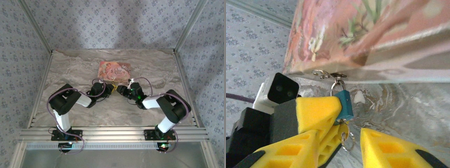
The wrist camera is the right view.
- Is the brassy key at [343, 132] inside 2.5 cm of the manipulator's finger tips?
- No
